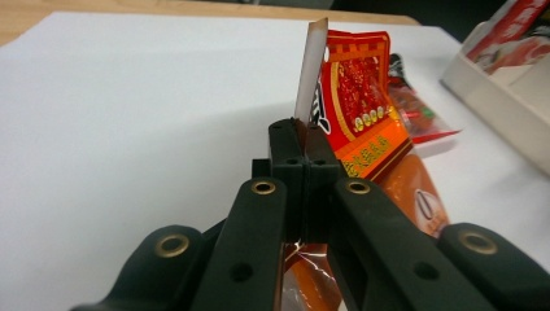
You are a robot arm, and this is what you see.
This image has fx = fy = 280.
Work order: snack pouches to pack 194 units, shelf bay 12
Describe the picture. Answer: A black gripper holds a shiny packaged item over a white surface, with another package and a pale box holding more packaging to the right.
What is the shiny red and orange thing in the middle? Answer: It is a plastic package with printed lettering.
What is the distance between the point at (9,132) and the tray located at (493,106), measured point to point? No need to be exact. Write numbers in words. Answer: five hundred twenty-eight millimetres
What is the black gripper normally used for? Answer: Grasping and holding objects
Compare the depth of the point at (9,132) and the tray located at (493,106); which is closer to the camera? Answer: the point at (9,132)
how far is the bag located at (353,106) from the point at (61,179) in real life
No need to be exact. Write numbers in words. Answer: one hundred eighty-eight millimetres
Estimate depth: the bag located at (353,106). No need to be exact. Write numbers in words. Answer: one hundred sixty-nine millimetres
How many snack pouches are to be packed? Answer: 194 units
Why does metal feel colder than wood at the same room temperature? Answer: Metal conducts heat away from your skin faster than wood does.
